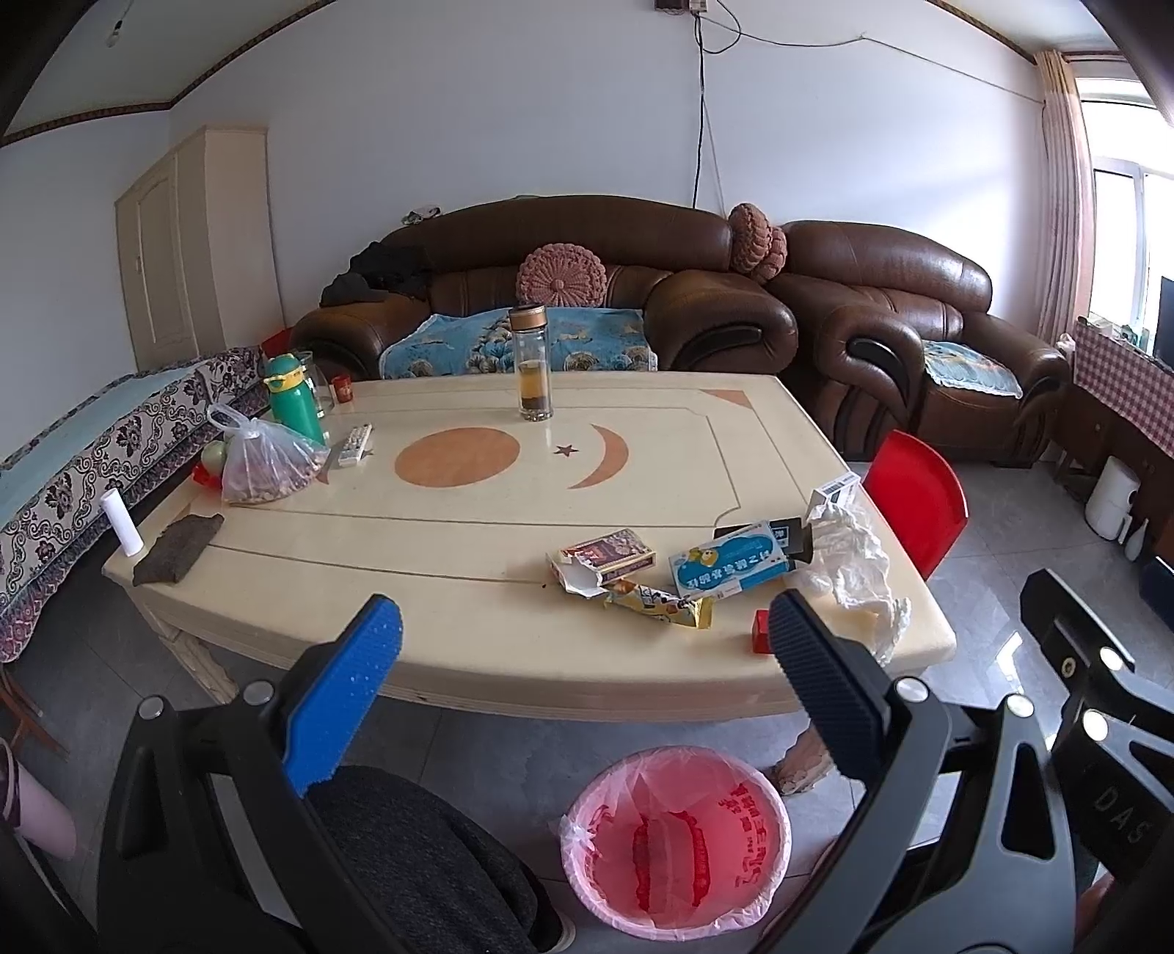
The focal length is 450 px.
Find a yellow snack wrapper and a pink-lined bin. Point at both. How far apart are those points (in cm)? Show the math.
Yellow snack wrapper: pixel (661, 606), depth ≈ 41.2 cm
Pink-lined bin: pixel (676, 837), depth ≈ 53.4 cm
Offset in the image plane ≈ 46.1 cm
Depth offset = 53.4 - 41.2 = 12.2 cm
Straight-line distance = √(offset in the image plane² + depth offset²) = √(46.1² + 12.2²) = 47.7 cm
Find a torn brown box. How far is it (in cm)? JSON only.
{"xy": [606, 556], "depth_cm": 47.2}
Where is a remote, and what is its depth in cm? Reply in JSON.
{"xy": [353, 446], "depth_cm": 72.9}
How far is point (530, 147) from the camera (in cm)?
180.1
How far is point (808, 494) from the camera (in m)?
0.599
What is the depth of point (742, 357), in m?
1.364
